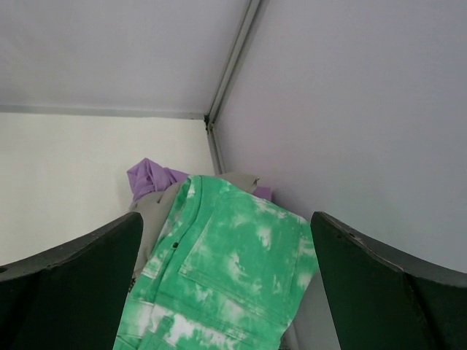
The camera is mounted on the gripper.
Operator: please estimate depth for the cloth at pixel 229,270
[millimeters] Digits only.
Robot: 384
